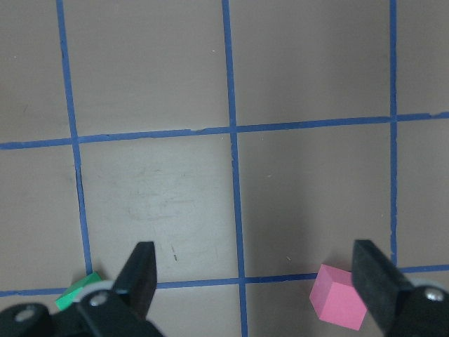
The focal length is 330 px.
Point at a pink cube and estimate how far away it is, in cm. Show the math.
Pixel: (339, 307)
Endpoints: (332, 324), (347, 272)
Apparent size = sqrt((347 - 332)^2 + (324 - 272)^2) = 54 px
True size ≈ 7.7 cm
Depth = focal length * true size / apparent size = 330 * 7.7 / 54 = 47.1 cm
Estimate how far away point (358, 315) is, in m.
0.46
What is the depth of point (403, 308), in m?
0.10
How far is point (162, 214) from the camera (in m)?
0.50
